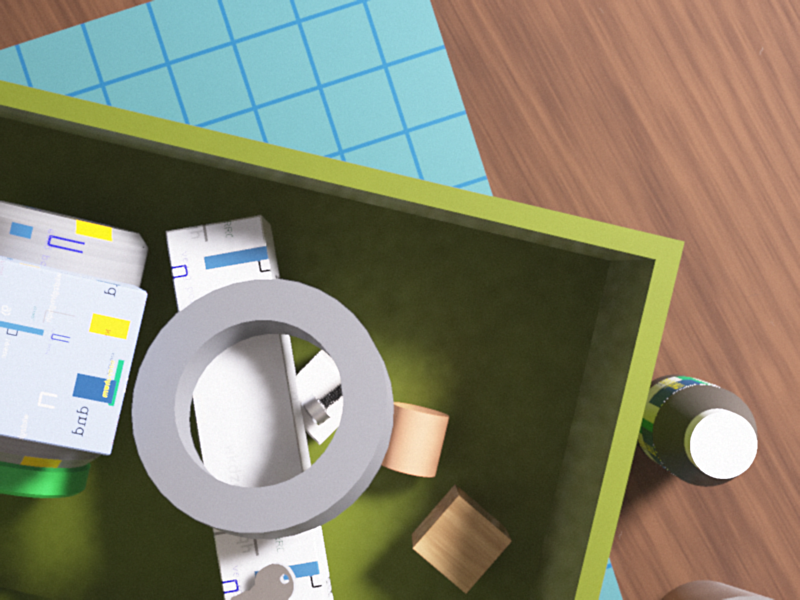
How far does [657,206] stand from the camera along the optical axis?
708mm

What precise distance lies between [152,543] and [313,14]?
0.949 feet

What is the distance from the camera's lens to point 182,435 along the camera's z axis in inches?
23.67

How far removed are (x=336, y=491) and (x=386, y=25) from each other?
25.8 centimetres

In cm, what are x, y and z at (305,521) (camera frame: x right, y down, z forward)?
(-4.1, 9.5, 57.7)

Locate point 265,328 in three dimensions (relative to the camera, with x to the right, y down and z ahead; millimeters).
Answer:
(-62, 13, 619)

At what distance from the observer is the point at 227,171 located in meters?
0.70

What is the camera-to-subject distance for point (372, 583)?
70.5cm

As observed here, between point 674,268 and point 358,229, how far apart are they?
0.18 m

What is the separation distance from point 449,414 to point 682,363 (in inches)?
4.98

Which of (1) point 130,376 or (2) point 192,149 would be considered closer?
(2) point 192,149

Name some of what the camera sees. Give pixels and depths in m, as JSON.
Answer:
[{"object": "bolt", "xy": [321, 405], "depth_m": 0.657}, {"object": "cylinder", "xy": [415, 440], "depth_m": 0.674}]

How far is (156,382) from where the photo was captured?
0.60m

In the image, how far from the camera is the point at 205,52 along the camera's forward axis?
70.0 centimetres

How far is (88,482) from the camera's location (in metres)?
0.70

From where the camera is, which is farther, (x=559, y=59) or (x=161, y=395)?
(x=559, y=59)

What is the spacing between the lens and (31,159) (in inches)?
27.47

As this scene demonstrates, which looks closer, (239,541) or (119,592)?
(239,541)
